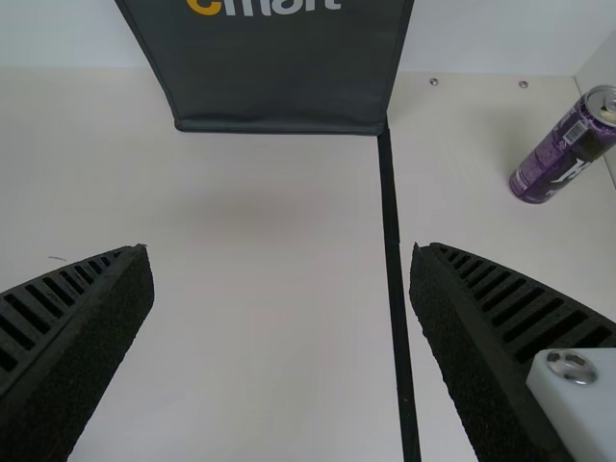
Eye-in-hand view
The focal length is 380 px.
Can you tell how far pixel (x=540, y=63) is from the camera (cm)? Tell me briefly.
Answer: The distance between the lens and pixel (x=540, y=63) is 57.5cm.
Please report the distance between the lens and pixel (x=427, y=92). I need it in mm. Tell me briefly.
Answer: Pixel (x=427, y=92) is at a depth of 576mm.
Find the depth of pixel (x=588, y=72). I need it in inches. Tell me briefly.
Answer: The z-distance from the camera to pixel (x=588, y=72) is 22.4in.
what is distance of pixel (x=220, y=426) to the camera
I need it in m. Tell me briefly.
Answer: The depth of pixel (x=220, y=426) is 0.381m.
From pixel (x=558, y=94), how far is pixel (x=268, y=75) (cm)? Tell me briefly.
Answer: The distance of pixel (x=558, y=94) from pixel (x=268, y=75) is about 45.5cm.
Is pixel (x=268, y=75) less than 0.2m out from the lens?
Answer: no
